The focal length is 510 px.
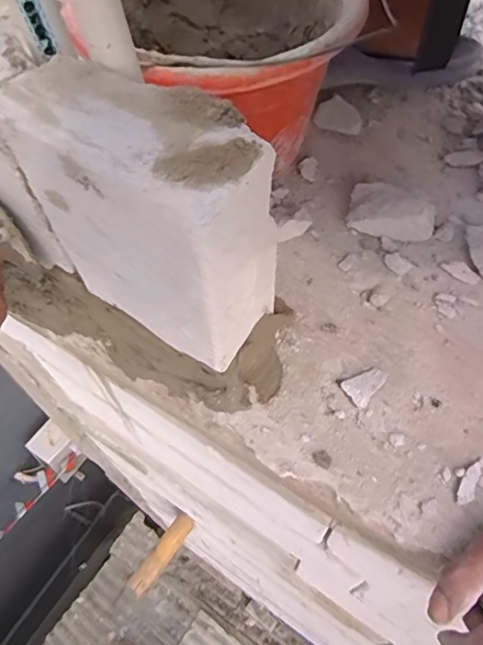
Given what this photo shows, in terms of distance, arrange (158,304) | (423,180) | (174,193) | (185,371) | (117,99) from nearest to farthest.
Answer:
(174,193) → (117,99) → (158,304) → (185,371) → (423,180)

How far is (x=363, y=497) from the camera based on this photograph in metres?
0.36

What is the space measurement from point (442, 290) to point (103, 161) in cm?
31.3

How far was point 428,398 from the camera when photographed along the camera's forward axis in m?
0.40

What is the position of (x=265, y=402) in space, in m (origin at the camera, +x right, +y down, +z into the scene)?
(0.019, 0.063, 0.402)

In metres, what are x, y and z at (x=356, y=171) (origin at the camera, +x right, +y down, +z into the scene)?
(0.119, -0.156, 0.529)

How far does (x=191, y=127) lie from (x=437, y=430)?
0.28 meters

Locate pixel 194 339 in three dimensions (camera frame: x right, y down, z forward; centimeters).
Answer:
(-3.2, 1.2, 35.0)

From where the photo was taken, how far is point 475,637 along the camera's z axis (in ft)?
1.06

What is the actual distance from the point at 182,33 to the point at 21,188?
29.8 centimetres

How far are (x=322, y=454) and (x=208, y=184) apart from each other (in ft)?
0.74

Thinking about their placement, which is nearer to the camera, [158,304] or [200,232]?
[200,232]

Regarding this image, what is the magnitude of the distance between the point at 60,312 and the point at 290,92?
10.62 inches

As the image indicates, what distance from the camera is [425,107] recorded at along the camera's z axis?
1.871 feet

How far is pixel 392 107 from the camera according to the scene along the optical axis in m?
0.58

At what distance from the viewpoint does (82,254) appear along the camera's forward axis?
36.7 centimetres

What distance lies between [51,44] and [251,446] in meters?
0.30

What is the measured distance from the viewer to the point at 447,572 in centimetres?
32.7

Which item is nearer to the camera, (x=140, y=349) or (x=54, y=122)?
(x=54, y=122)

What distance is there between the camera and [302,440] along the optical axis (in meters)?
0.39

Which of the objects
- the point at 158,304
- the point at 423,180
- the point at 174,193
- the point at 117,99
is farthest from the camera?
the point at 423,180

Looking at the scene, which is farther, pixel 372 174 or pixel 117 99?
pixel 372 174

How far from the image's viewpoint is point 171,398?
425mm
